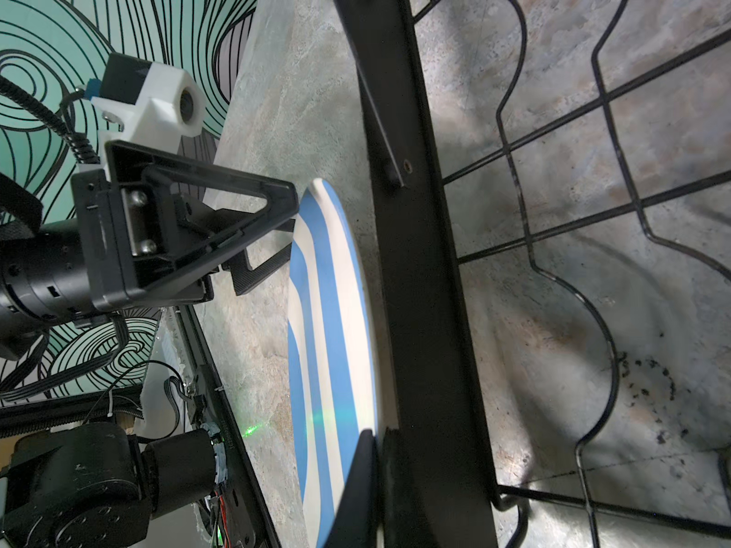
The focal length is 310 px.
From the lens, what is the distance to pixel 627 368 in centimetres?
10.7

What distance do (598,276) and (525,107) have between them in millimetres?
75

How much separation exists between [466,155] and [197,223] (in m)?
0.143

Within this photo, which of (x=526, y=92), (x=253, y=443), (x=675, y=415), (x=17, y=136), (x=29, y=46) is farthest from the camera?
(x=17, y=136)

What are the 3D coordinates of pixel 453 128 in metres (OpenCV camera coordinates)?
(0.048, -0.074, 0.165)

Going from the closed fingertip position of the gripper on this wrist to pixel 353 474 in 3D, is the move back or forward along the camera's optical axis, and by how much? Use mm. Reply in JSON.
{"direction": "back", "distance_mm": 25}

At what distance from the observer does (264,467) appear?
284 mm

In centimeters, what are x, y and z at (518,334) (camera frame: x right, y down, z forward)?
(6.9, 2.5, 13.6)

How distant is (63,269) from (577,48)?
264mm

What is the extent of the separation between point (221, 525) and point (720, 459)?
382 mm

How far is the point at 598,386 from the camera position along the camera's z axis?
0.113 m

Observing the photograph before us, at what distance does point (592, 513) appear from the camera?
113mm

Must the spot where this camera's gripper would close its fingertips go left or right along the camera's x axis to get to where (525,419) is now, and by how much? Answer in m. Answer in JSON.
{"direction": "right", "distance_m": 0.067}

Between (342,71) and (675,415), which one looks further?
(342,71)

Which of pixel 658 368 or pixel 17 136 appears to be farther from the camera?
pixel 17 136

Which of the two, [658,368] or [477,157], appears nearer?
[658,368]

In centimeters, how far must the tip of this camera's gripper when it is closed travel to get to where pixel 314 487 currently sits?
7.9

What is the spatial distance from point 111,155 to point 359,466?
5.97 inches

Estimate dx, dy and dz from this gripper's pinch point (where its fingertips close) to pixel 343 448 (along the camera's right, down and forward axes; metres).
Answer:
(-0.012, 0.015, 0.028)

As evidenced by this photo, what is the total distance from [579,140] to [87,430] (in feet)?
1.344

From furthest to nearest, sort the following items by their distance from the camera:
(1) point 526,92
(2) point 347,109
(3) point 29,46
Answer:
(3) point 29,46
(2) point 347,109
(1) point 526,92

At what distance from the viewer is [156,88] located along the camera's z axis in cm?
19.0

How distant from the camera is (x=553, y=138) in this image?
125mm

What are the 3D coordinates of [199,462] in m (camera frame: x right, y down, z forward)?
(-0.163, 0.173, 0.310)

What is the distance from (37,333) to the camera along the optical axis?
19.4cm

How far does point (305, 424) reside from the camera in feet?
0.547

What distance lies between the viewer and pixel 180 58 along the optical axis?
1.258 feet
